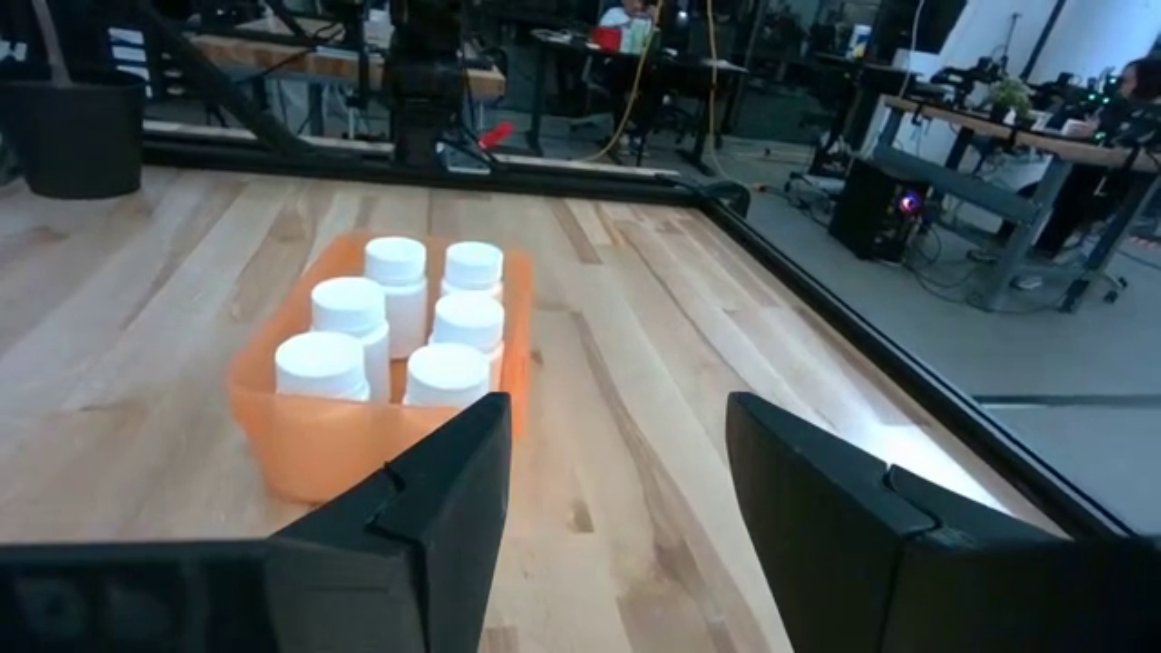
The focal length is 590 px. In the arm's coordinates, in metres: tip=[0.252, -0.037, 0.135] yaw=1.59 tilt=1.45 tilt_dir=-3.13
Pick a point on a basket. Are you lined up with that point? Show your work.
Basket: at (323, 441)
Spot straight below the gripper: below the picture
Gap right in the picture: about -0.103 m
Gap up in the picture: about 0.102 m
Picture right, in the arm's axes = (cos(yaw), sin(yaw)) = (cos(1.59), sin(1.59)) = (-0.019, 1.000)
Picture up, in the arm's axes = (-sin(yaw), cos(yaw)) = (-1.000, -0.019)
Move = gap right * picture right + gap up * picture up = -0.103 * (-0.019, 1.000) + 0.102 * (-1.000, -0.019) = (-0.100, -0.105) m
Target = tip + move = (0.252, -0.037) + (-0.100, -0.105) = (0.152, -0.142) m
Distance to move = sqrt((-0.100)^2 + (-0.105)^2) = 0.145 m
Lined up (within 0.02 m)? 0.145 >= 0.02, so no
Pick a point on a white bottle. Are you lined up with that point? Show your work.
White bottle: at (392, 256)
Spot straight below the gripper: below the picture
Gap right in the picture: about -0.108 m
Gap up in the picture: about 0.223 m
Picture right, in the arm's axes = (cos(yaw), sin(yaw)) = (cos(1.59), sin(1.59)) = (-0.019, 1.000)
Picture up, in the arm's axes = (-sin(yaw), cos(yaw)) = (-1.000, -0.019)
Move = gap right * picture right + gap up * picture up = -0.108 * (-0.019, 1.000) + 0.223 * (-1.000, -0.019) = (-0.221, -0.112) m
Target = tip + move = (0.252, -0.037) + (-0.221, -0.112) = (0.031, -0.149) m
Distance to move = sqrt((-0.221)^2 + (-0.112)^2) = 0.248 m
Lined up (within 0.02 m)? 0.248 >= 0.02, so no
